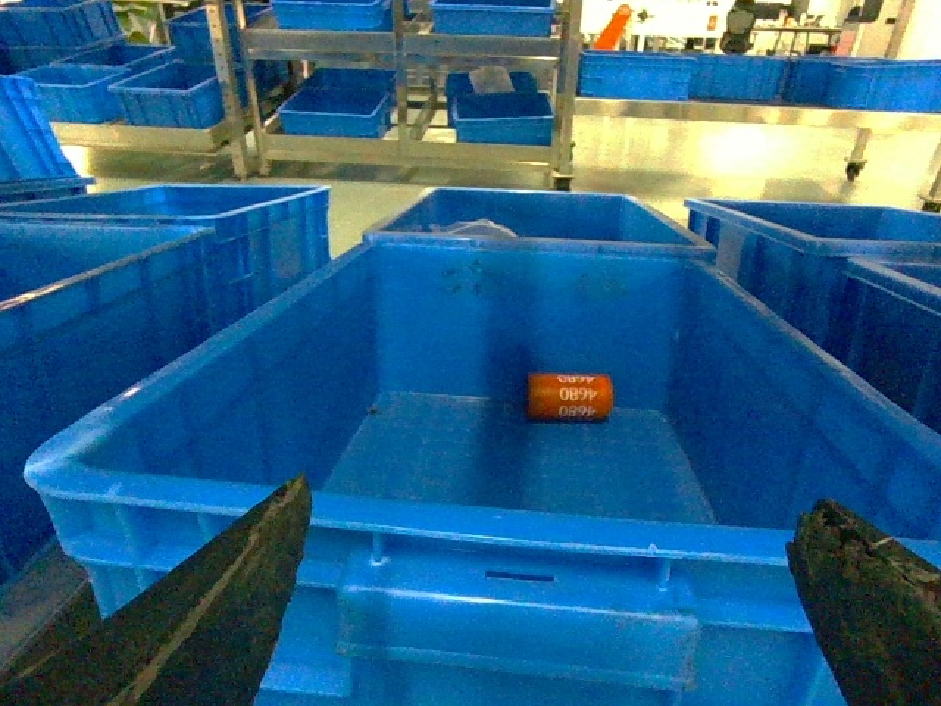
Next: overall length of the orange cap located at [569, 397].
Estimated 80 mm.
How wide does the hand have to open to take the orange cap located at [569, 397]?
Just about 44 mm.
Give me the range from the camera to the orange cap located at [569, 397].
Maybe 541 mm.
